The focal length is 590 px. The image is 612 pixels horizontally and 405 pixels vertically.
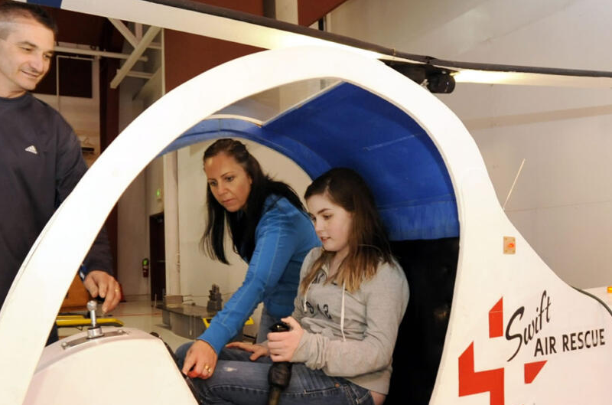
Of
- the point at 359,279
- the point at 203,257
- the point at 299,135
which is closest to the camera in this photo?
the point at 359,279

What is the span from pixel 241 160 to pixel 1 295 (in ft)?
2.75

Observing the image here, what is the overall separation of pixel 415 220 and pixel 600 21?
6.72 ft

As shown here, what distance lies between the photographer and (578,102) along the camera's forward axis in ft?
10.6

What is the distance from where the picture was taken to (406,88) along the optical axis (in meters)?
1.36

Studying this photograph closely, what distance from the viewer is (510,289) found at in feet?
4.86

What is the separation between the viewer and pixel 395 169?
1800mm

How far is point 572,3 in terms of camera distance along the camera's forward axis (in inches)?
129

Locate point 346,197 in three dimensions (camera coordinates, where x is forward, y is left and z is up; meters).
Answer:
(1.74, -0.12, 0.01)

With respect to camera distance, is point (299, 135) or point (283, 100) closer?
point (299, 135)

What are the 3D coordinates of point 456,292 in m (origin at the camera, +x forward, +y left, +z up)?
(1.40, -0.36, -0.22)

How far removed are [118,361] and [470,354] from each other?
0.81 metres

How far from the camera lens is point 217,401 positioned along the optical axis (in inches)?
62.7

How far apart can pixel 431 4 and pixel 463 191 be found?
3279 mm

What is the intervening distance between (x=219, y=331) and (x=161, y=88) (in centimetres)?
1047

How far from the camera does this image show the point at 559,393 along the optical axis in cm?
159

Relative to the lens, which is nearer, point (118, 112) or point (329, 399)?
point (329, 399)

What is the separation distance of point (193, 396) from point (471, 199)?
2.61ft

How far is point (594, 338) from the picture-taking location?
1.68 metres

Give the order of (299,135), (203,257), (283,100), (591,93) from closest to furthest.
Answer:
(299,135)
(283,100)
(591,93)
(203,257)

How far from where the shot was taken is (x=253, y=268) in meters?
1.86

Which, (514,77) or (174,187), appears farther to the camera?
(174,187)

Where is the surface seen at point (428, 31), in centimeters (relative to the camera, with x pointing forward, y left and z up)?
(435, -90, 125)
